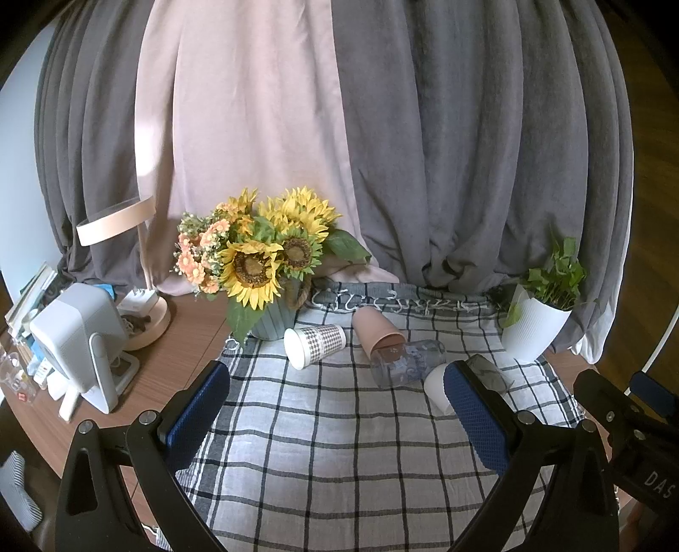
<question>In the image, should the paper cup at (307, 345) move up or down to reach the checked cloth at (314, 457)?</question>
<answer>down</answer>
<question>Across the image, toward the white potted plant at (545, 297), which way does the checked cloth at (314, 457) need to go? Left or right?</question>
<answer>right</answer>
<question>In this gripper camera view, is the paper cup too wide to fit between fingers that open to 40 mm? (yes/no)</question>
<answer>Yes</answer>
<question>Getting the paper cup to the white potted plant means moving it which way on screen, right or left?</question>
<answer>right</answer>
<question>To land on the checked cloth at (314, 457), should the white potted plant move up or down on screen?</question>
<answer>down</answer>
